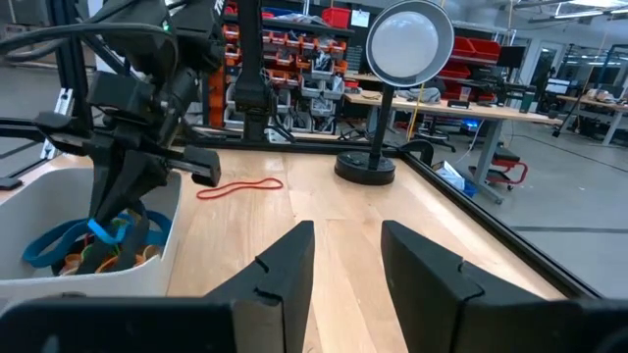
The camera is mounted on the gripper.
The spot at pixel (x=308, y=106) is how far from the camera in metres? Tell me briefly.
Roughly 2.35 m.
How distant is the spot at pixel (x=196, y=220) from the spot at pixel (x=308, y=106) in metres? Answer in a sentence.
My estimate is 2.01 m.
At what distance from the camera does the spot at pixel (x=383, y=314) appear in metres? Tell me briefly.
Roughly 0.31 m from the viewpoint.
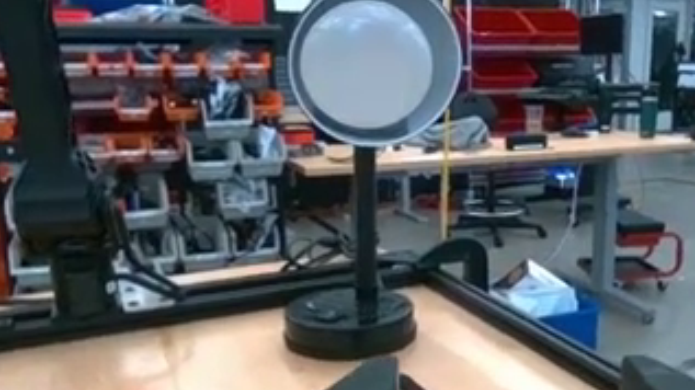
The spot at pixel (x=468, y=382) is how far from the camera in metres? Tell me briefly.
Roughly 0.56 m.
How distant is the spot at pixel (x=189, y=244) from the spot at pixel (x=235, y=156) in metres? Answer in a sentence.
My estimate is 0.34 m.
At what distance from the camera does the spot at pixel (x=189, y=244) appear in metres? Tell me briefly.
Roughly 2.41 m from the viewpoint.
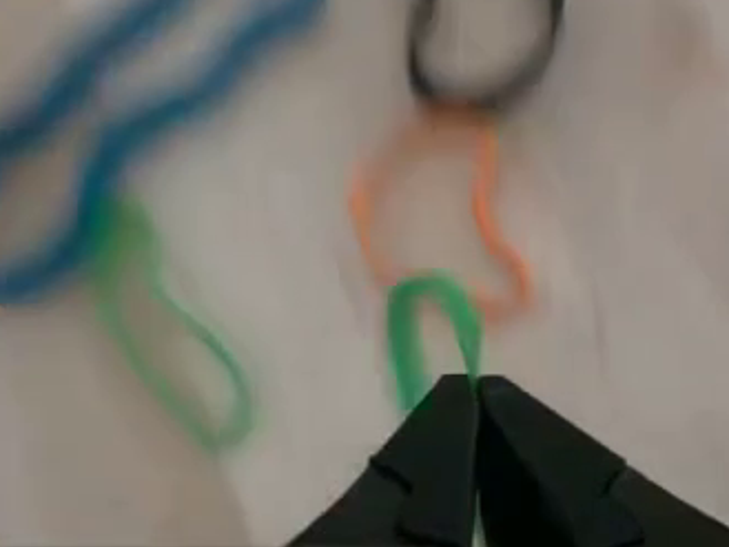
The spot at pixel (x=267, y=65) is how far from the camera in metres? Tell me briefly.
Roughly 0.24 m.
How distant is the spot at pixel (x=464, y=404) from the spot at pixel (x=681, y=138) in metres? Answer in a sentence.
My estimate is 0.16 m.
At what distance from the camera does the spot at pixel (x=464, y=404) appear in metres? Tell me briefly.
Roughly 0.09 m from the viewpoint.
